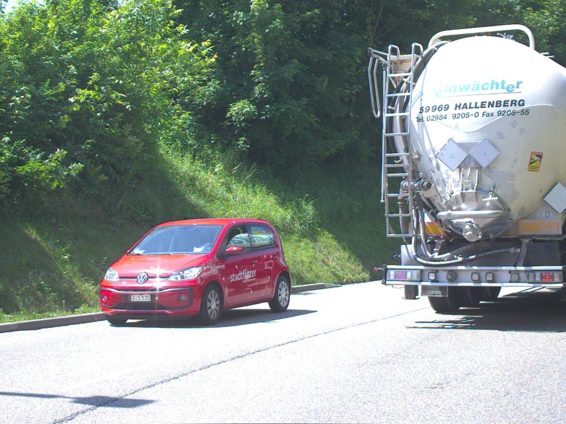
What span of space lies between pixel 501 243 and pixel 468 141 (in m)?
1.42

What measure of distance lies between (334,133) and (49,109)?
37.9 feet

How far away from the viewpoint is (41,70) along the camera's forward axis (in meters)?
22.7

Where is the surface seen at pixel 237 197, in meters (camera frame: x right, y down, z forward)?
(-1.06, -0.33, 28.43)

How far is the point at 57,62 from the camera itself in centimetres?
2289

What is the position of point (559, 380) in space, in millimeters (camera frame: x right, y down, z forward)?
(2546, 1542, 11218)

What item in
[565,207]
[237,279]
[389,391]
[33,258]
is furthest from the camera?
[33,258]

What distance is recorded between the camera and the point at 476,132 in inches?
588

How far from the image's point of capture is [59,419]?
9.42 meters

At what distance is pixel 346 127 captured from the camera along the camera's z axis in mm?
35746

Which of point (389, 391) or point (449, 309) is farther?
point (449, 309)

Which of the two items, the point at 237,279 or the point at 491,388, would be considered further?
the point at 237,279

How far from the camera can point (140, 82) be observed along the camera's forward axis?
25523mm

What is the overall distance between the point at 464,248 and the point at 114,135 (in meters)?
8.88

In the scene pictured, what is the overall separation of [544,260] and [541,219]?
2.33 feet

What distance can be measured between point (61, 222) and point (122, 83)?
357 centimetres

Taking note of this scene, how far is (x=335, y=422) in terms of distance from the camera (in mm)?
9280

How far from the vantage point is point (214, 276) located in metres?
16.7

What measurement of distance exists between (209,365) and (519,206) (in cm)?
469

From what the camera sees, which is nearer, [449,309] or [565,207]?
[565,207]

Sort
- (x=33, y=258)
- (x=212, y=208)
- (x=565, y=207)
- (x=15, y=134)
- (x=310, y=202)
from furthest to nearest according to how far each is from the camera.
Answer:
(x=310, y=202)
(x=212, y=208)
(x=15, y=134)
(x=33, y=258)
(x=565, y=207)

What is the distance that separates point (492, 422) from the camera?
9.12 metres

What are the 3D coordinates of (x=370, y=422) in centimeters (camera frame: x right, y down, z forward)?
(66, 158, 914)
